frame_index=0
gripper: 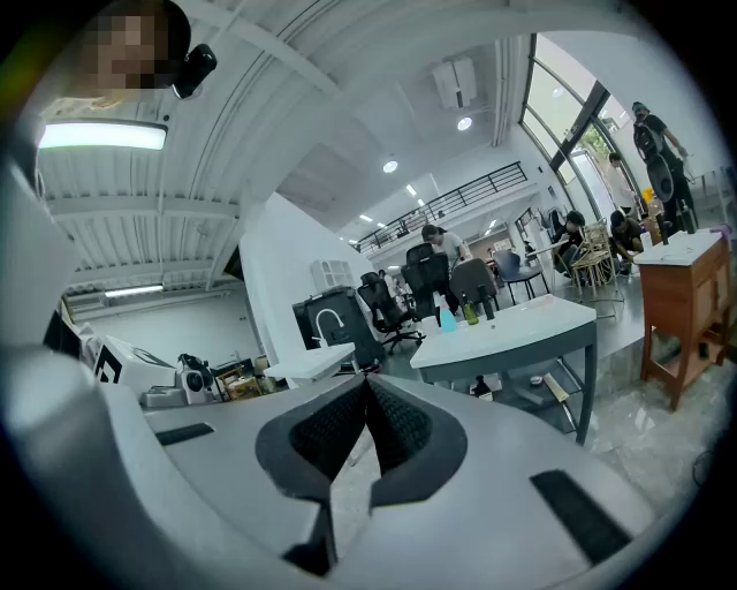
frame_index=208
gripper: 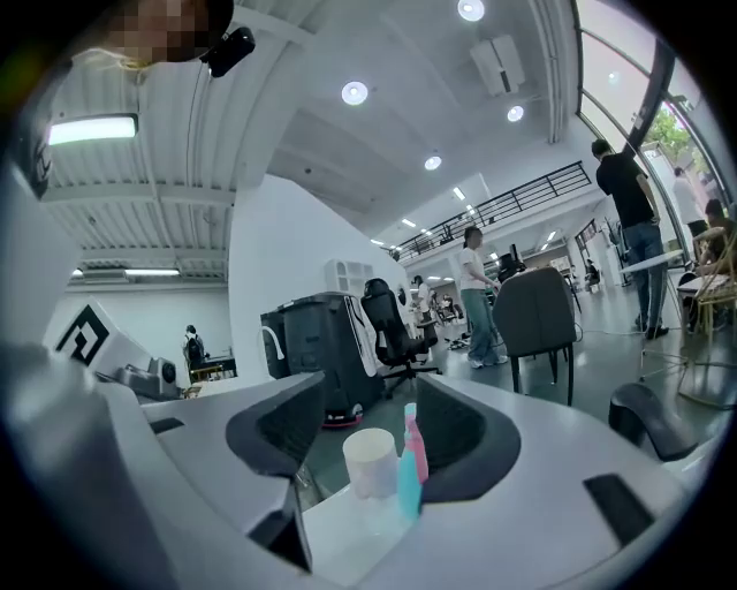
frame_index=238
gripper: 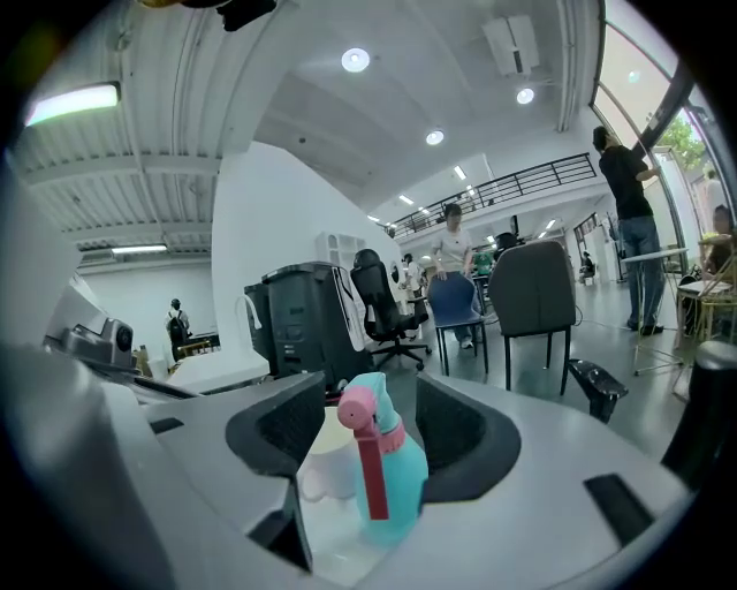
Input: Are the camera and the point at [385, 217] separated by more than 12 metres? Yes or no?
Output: no
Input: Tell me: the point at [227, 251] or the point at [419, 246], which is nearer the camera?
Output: point at [227, 251]
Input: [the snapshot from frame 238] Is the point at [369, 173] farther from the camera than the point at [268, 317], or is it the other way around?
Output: point at [369, 173]
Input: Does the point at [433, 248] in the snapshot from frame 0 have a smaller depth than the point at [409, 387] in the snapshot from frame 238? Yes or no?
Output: no
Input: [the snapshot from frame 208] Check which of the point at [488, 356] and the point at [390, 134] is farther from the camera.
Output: point at [390, 134]
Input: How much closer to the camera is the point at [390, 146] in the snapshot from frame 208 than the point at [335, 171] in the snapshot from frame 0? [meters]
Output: 1.12
